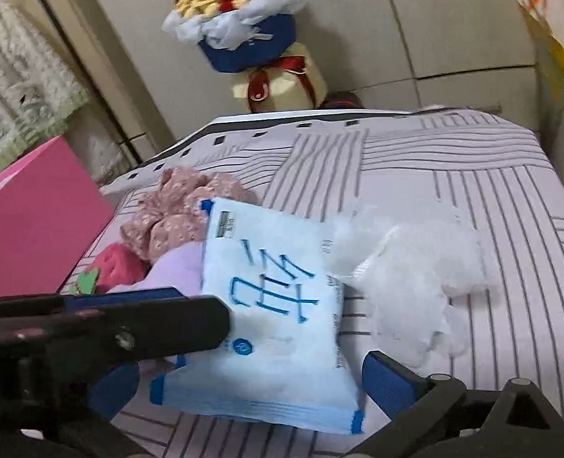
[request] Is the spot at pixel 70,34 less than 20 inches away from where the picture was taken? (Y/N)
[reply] N
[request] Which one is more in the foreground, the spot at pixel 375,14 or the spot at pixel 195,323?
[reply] the spot at pixel 195,323
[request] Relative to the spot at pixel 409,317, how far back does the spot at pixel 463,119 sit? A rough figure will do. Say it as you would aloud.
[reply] seven inches
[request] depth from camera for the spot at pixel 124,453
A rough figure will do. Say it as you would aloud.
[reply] two inches
